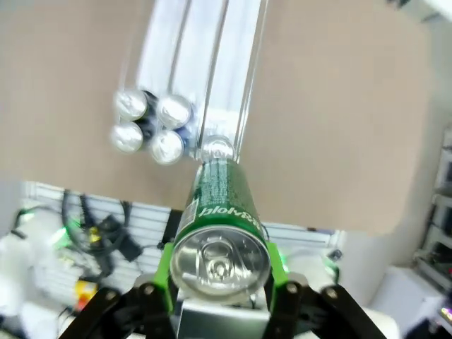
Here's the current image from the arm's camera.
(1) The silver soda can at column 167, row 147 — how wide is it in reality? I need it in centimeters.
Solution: Probably around 5.1cm.
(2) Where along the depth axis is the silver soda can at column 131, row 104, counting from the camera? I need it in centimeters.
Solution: That's 37.5cm.
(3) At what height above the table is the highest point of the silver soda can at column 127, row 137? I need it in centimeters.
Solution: Its top is 12.5cm up.
